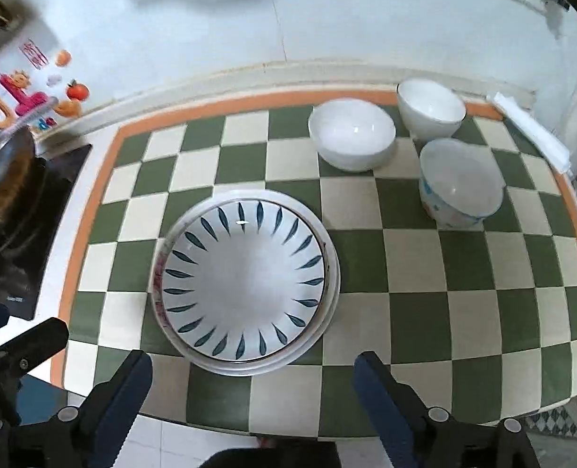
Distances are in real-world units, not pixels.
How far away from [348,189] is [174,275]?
23.3 cm

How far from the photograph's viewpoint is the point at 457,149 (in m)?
0.321

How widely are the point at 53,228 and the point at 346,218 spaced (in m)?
0.493

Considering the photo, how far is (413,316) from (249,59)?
1.545ft

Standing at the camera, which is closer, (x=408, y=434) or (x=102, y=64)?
(x=408, y=434)

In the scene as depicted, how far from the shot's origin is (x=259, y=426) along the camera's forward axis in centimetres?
24.6

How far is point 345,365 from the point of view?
0.269 m

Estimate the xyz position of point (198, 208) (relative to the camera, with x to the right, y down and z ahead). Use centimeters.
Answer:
(-10.2, -3.1, 32.6)

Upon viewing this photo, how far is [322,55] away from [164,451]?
4.432 feet

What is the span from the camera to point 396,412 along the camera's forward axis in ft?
0.226

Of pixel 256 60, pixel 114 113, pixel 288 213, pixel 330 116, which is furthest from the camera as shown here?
pixel 114 113

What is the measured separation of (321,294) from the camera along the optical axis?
282 millimetres

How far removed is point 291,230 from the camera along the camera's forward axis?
1.032ft

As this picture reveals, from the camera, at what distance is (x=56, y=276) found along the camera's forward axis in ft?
1.187

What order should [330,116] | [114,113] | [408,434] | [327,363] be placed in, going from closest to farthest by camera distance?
[408,434] < [327,363] < [330,116] < [114,113]

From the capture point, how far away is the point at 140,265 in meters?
0.350

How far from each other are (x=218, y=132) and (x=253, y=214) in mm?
203

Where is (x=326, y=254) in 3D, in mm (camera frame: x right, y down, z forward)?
(39, 21, 297)

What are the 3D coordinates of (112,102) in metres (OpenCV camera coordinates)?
(-0.360, -0.298, 0.498)

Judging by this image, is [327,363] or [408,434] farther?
[327,363]

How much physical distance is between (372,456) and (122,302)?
978 mm

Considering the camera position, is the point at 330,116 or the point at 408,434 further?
the point at 330,116

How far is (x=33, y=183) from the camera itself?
0.370m
